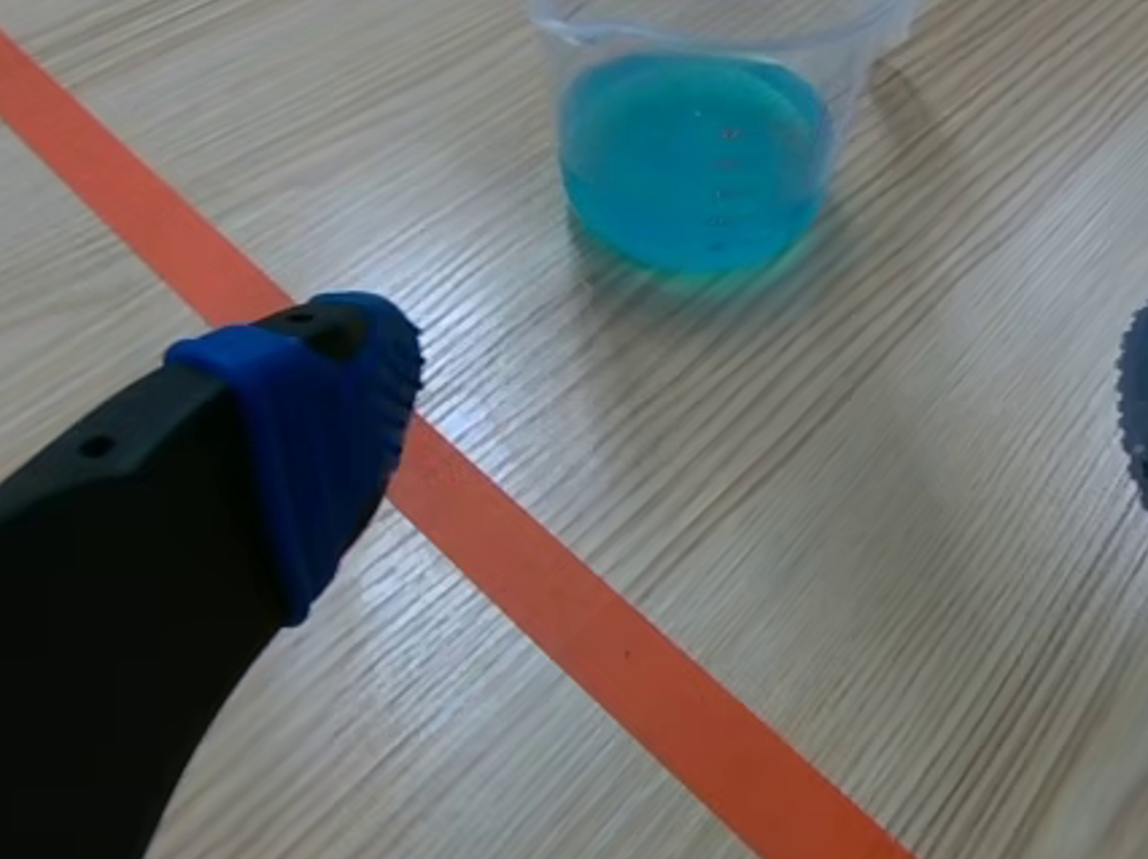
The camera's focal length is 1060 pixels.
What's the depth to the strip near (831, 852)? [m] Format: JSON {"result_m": 0.199}
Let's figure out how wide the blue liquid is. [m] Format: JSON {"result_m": 0.069}
